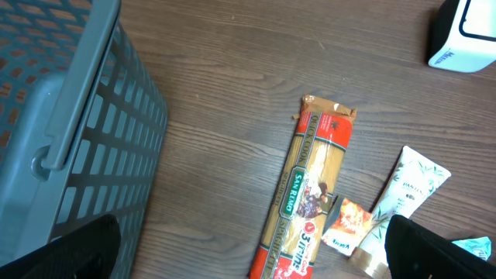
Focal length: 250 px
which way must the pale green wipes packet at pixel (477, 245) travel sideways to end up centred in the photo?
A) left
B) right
A

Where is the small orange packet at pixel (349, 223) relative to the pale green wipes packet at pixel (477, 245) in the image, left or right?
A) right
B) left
B

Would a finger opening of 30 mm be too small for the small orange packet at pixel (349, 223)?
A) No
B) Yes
B

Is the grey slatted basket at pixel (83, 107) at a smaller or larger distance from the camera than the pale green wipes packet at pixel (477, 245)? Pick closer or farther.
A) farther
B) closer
B

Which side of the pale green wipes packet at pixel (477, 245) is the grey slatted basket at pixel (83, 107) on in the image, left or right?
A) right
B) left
B

